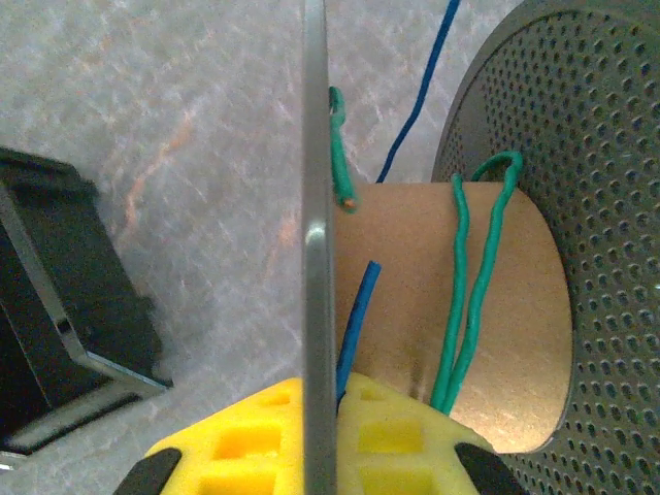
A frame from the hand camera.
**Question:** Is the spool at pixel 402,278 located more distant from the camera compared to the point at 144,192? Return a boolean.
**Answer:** false

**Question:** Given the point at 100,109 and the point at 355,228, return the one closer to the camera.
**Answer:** point at 355,228

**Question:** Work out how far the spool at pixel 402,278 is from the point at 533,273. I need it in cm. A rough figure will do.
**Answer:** 4

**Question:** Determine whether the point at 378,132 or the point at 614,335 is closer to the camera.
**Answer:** point at 614,335

